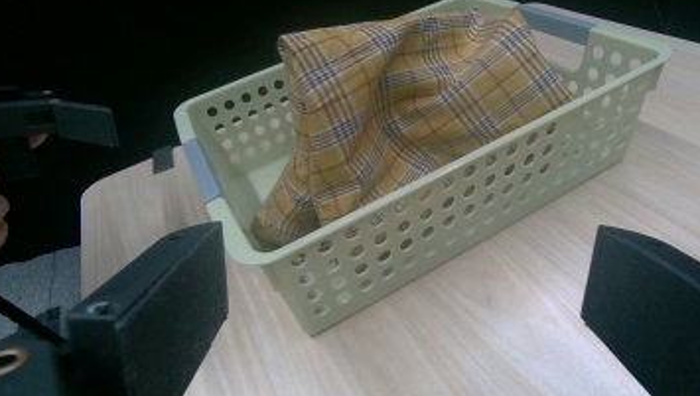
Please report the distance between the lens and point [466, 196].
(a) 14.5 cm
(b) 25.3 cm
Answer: (b) 25.3 cm
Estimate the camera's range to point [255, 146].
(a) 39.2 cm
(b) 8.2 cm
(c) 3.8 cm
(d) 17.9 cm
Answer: (a) 39.2 cm
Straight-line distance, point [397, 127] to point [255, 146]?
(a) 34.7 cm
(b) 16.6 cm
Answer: (b) 16.6 cm
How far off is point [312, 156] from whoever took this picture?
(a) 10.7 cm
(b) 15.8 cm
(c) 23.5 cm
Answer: (c) 23.5 cm
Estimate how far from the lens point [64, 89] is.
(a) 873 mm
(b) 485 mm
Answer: (a) 873 mm
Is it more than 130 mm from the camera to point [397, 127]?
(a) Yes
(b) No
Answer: (a) Yes
